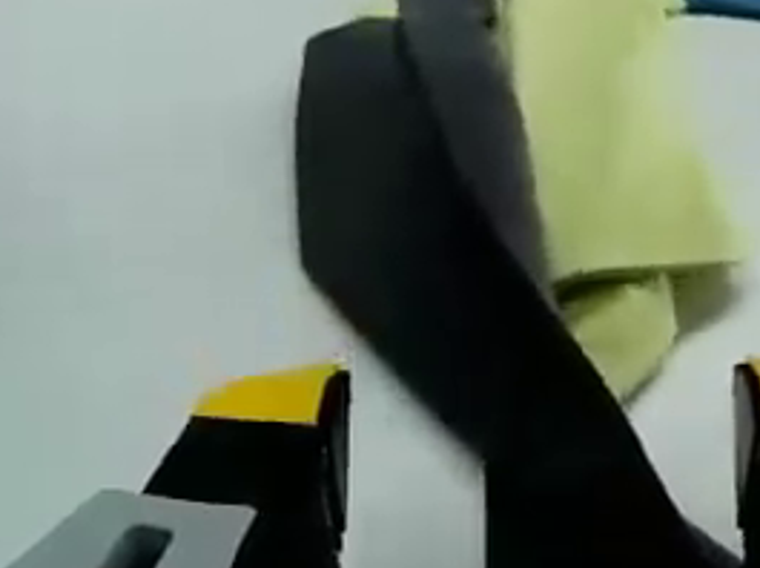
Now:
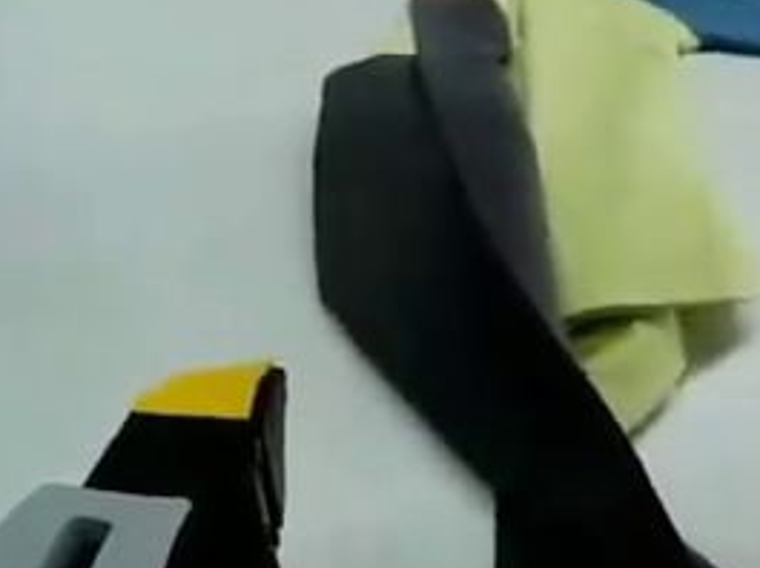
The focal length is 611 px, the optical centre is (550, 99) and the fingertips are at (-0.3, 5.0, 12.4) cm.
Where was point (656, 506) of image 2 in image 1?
[650, 476]
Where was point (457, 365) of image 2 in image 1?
[443, 332]
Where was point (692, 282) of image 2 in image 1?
[682, 246]
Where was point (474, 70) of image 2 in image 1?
[459, 33]
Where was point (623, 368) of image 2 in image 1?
[615, 333]
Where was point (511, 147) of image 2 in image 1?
[497, 111]
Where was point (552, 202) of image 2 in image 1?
[539, 166]
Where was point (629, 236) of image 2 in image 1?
[618, 200]
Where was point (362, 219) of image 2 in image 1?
[344, 184]
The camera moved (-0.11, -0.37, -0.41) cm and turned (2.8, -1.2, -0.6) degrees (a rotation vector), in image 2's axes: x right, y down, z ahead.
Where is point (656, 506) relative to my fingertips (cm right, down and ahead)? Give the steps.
Same point in image 1: (650, 476)
Lens distortion: too large to triangulate
Estimated depth ~ 13.6 cm
Right of the camera ~ 2.9 cm
Down from the camera ~ 11.0 cm
Offset = (right, down, depth) - fingertips = (2.9, 11.0, 13.6) - (-0.3, 5.0, 12.4) = (3.2, 6.0, 1.2) cm
Between the fingers? no
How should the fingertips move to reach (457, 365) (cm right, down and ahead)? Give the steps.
Same point in image 1: (443, 332)
Lens distortion: too large to triangulate
Estimated depth ~ 17.5 cm
Right of the camera ~ -2.9 cm
Down from the camera ~ 8.2 cm
Offset = (right, down, depth) - fingertips = (-2.9, 8.2, 17.5) - (-0.3, 5.0, 12.4) = (-2.6, 3.2, 5.1) cm
Between the fingers? no
